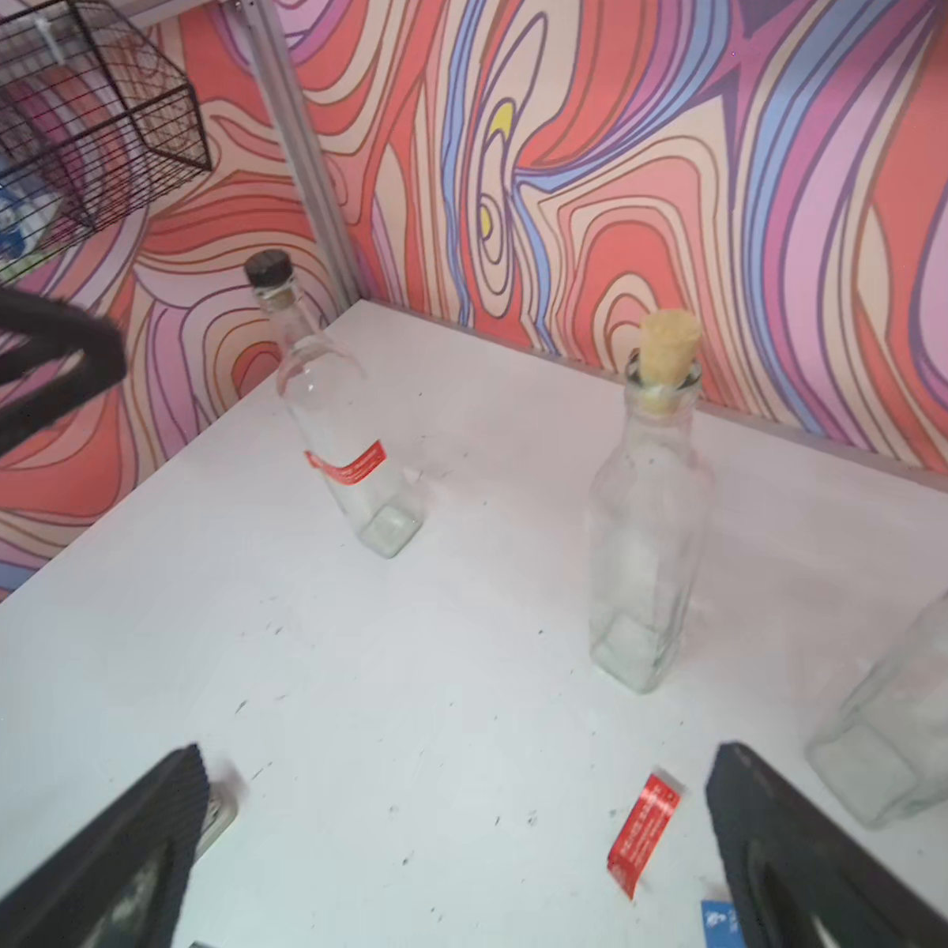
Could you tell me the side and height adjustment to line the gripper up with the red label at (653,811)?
Right: 12.4 centimetres, down: 25.0 centimetres.

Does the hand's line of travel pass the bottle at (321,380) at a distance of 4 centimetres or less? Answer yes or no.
No.

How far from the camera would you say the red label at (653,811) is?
34.6 centimetres.

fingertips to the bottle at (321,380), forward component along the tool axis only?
30.4 centimetres.

